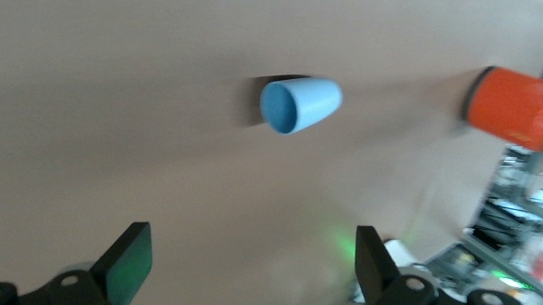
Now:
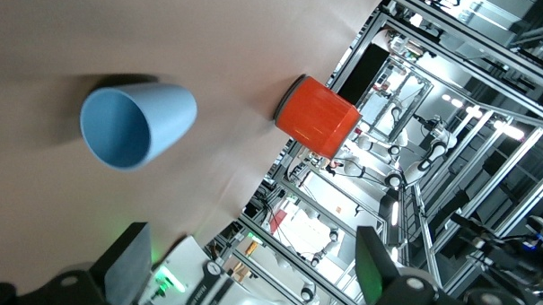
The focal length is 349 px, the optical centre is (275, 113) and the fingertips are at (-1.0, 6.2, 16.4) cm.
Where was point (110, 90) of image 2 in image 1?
[275, 82]
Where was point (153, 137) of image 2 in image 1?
[300, 112]
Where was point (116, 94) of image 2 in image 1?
[279, 85]
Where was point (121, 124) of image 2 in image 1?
[287, 107]
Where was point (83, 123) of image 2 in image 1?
[262, 109]
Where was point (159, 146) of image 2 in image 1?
[306, 120]
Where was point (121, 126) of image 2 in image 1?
[287, 108]
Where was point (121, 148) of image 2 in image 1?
[287, 122]
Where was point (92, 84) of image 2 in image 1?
[264, 82]
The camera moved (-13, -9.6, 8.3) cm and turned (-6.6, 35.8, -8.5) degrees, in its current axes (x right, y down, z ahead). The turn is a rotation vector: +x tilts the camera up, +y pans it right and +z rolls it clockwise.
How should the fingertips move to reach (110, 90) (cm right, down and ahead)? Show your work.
Match in image 1: (275, 82)
Lens distortion: small
Corrected for the turn = (275, 82) rotated by (6.6, -35.8, 8.5) degrees = (32, 9)
Shift in y = 9 - 90 = -81 px
Pixels from centre = 9 - 113 = -104 px
Depth = (focal length × move down - pixels from centre × move ahead) / shift = (349 × (-9.6) - (-104) × 8.3) / (-81) = (-3350.4 - (-863.2)) / (-81) = -2487.2 / (-81) = 30.7 cm
Right of the camera = (x - centre x) × depth / focal length = (110 - 275) × 30.7 / 349 = -14.5 cm
Down from the camera = (y - centre y) × depth / focal length = (90 - 113) × 30.7 / 349 = -2.0 cm
Offset = (right, down, depth) - fingertips = (-14.5, -2.0, 30.7) - (-1.0, 6.2, 16.4) = (-13.5, -8.2, 14.3) cm
Between the fingers? no
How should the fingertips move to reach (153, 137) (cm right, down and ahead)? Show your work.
Match in image 1: (300, 112)
Lens distortion: small
Corrected for the turn = (300, 112) rotated by (6.6, -35.8, 8.5) degrees = (63, 52)
Shift in x = 63 - 153 = -90 px
Pixels from centre = 63 - 275 = -212 px
Depth = (focal length × move right - pixels from centre × move ahead) / shift = (349 × (-13) - (-212) × 8.3) / (-90) = (-4537 - (-1759.6)) / (-90) = -2777.4 / (-90) = 30.9 cm
Right of the camera = (x - centre x) × depth / focal length = (153 - 275) × 30.9 / 349 = -10.8 cm
Down from the camera = (y - centre y) × depth / focal length = (137 - 113) × 30.9 / 349 = 2.1 cm
Offset = (right, down, depth) - fingertips = (-10.8, 2.1, 30.9) - (-1.0, 6.2, 16.4) = (-9.8, -4.1, 14.5) cm
Between the fingers? no
